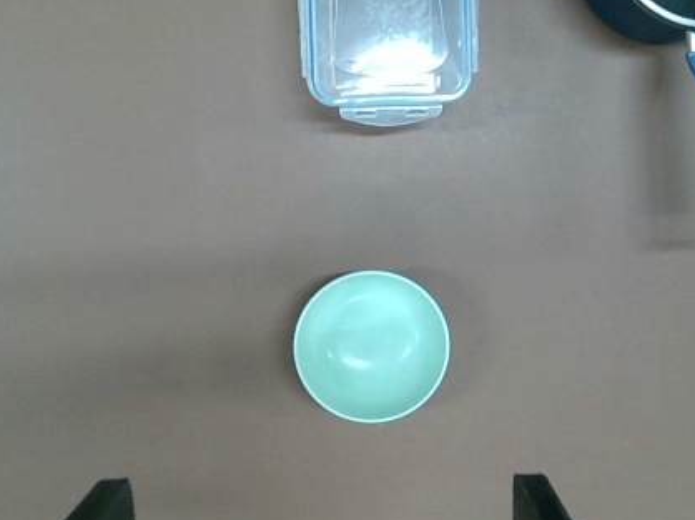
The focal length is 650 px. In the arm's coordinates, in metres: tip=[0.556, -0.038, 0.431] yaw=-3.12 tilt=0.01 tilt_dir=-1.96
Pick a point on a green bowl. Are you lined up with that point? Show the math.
Green bowl: at (371, 346)
Spot straight below the gripper: (348, 267)
Offset right in the image ~ 0.020 m
Offset up in the image ~ -0.071 m
Image right, in the arm's axes = (cos(yaw), sin(yaw)) = (cos(-3.12), sin(-3.12)) = (-1.000, -0.022)
Image up, in the arm's axes = (-sin(yaw), cos(yaw)) = (0.022, -1.000)
Move = offset right * image right + offset up * image up = 0.020 * (-1.000, -0.022) + (-0.071) * (0.022, -1.000) = (-0.022, 0.071) m
Target = tip + move = (0.556, -0.038) + (-0.022, 0.071) = (0.534, 0.033) m
Distance to move = sqrt((-0.022)**2 + 0.071**2) = 0.074 m
Lined up (within 0.02 m)? 0.074 >= 0.02, so no
